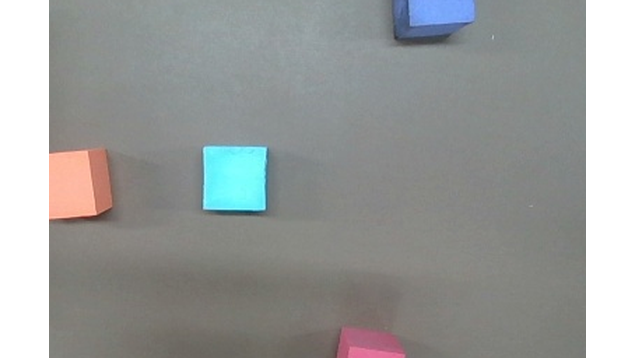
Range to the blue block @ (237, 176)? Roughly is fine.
52 centimeters.

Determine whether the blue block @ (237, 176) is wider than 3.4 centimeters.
Yes.

